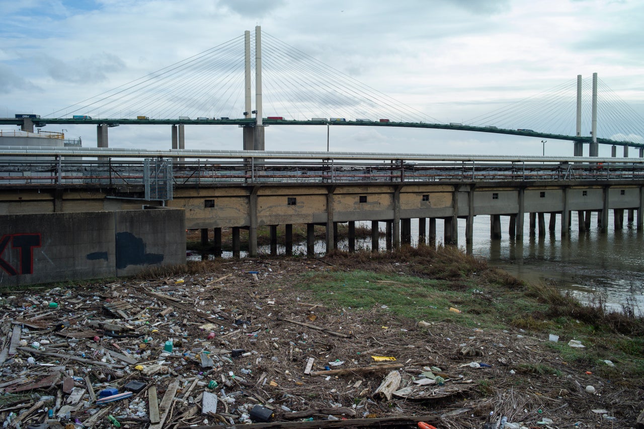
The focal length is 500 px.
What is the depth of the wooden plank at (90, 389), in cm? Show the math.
Opposite edges: (86, 375), (93, 402)
True size: about 39.0 cm
Apparent size = sqrt((93 - 86)^2 + (402 - 375)^2) = 28 px
Depth = focal length * true size / apparent size = 500 * 39.0 / 28 = 696.4 cm
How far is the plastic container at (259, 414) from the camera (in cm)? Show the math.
Opposite edges: (249, 413), (272, 413)
True size: about 30.9 cm
Apparent size = 272 - 249 = 23 px
Depth = focal length * true size / apparent size = 500 * 30.9 / 23 = 671.7 cm
